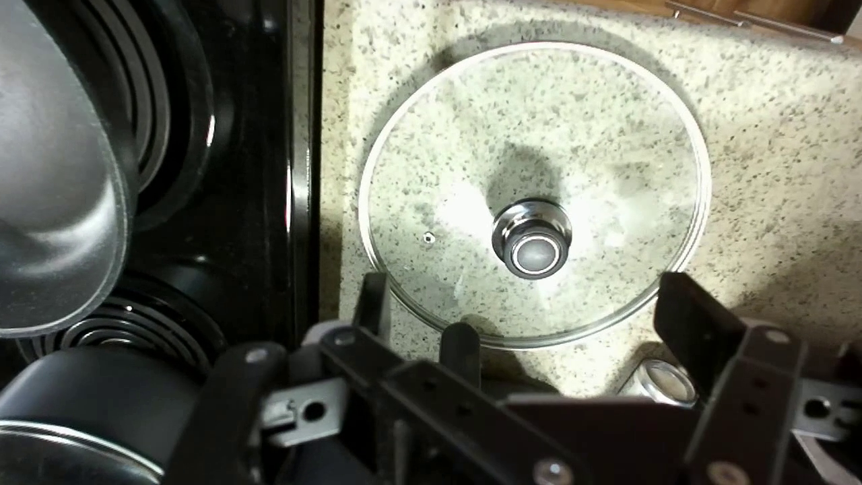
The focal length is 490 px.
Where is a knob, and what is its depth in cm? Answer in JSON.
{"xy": [531, 236], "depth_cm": 33.8}
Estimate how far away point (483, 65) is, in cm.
33.4
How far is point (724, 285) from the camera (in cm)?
41.7
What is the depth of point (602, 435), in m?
0.087
